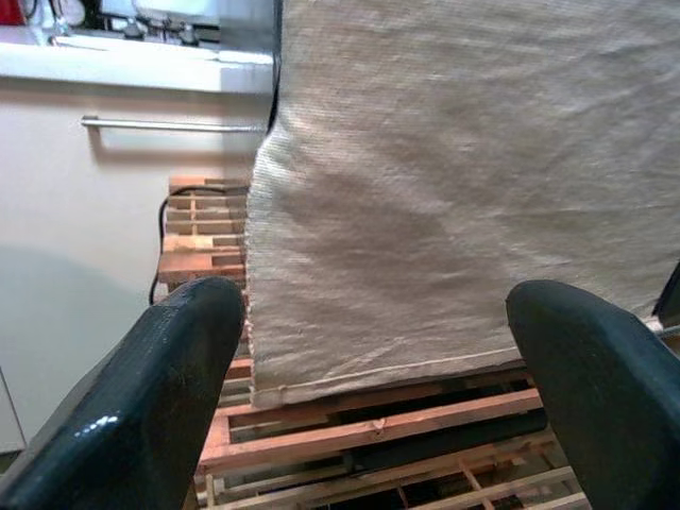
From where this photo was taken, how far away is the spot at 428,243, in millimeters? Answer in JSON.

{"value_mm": 239}

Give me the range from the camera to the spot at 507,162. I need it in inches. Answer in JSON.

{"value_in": 9.0}

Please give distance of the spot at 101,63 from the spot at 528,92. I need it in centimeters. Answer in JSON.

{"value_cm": 54.7}

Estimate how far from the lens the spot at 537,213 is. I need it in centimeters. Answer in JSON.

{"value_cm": 25.5}

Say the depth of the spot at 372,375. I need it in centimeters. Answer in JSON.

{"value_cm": 28.2}

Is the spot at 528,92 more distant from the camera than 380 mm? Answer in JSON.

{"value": false}

